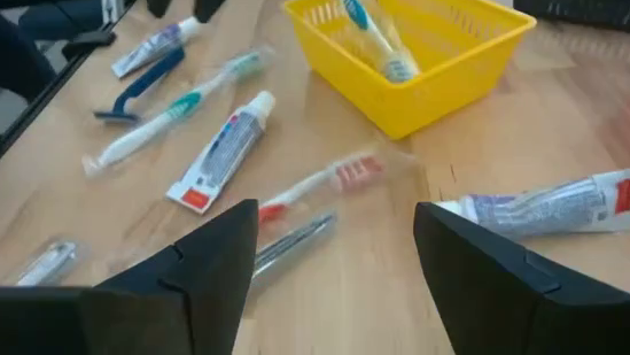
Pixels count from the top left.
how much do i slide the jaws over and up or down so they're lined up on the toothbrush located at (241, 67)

left by 2.8 inches, up by 0.3 inches

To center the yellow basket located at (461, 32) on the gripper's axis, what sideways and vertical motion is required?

right by 4.1 inches, up by 1.6 inches

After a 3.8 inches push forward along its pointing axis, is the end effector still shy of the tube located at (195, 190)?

yes

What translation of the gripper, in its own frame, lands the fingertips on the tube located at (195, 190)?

left by 3.4 inches, down by 2.2 inches, forward by 5.0 inches

